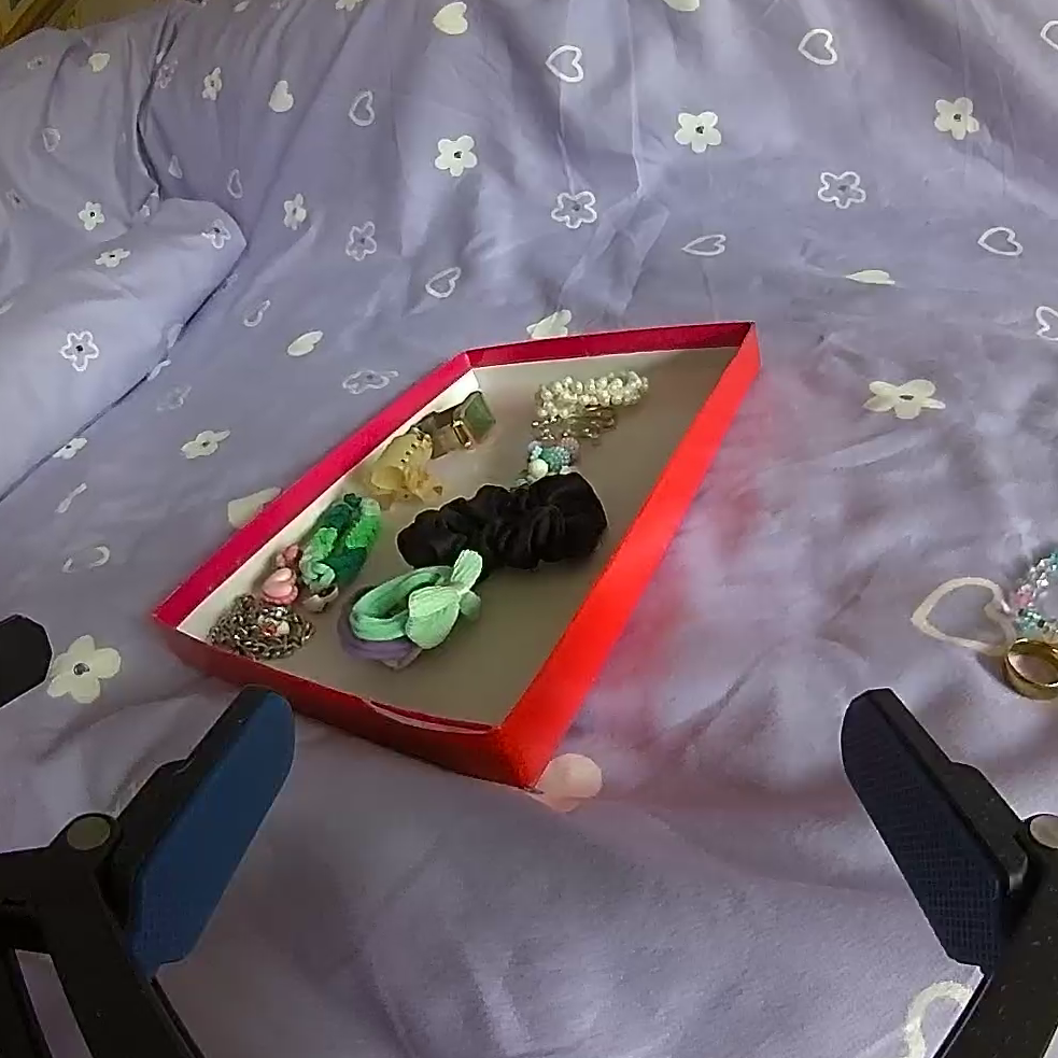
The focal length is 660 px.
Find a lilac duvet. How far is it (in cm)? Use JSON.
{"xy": [13, 341], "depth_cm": 50.2}
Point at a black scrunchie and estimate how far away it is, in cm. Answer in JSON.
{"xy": [546, 521], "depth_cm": 24.9}
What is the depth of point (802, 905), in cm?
10.6
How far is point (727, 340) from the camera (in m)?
0.371
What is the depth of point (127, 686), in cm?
25.1
